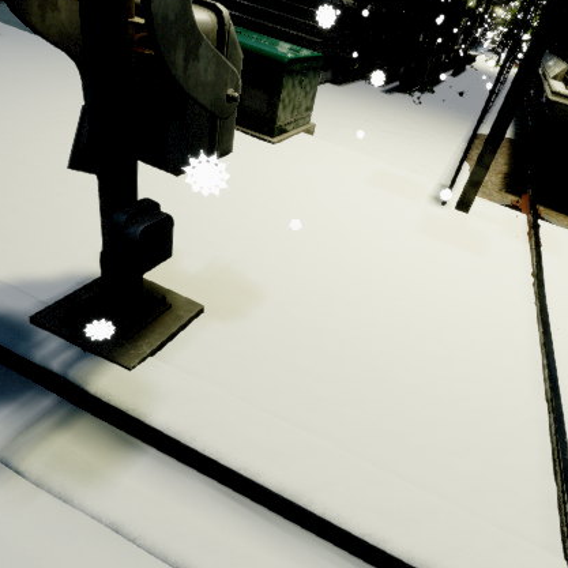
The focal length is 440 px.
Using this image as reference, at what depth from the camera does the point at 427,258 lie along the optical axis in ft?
13.8

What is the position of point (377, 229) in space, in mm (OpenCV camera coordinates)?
(991, -559, 4499)

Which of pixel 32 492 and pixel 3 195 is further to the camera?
pixel 3 195

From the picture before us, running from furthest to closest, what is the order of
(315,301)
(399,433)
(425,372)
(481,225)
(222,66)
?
(481,225) → (315,301) → (425,372) → (399,433) → (222,66)

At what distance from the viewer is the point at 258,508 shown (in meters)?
2.10

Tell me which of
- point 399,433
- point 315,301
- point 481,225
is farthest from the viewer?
point 481,225

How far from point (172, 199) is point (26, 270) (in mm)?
1510

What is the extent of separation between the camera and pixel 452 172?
23.9 feet

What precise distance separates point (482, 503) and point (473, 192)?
4.11m

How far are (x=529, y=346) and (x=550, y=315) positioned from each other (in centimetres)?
69

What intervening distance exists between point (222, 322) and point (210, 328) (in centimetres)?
11

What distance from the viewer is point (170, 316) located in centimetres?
275

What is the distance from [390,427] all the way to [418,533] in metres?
0.62

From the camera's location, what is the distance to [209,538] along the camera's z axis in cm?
196

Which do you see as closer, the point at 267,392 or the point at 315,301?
the point at 267,392

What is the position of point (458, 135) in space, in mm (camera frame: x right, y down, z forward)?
(3941, -3314, 9679)

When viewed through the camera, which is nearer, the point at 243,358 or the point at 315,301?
the point at 243,358

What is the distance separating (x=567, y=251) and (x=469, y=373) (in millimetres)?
3221

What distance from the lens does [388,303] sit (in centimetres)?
344

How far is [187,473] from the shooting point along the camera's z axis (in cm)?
219

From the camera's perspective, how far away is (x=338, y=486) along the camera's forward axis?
6.63 ft

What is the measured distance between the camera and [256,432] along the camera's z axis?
7.17ft

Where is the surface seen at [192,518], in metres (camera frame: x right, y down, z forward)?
(-0.42, 1.10, 2.02)
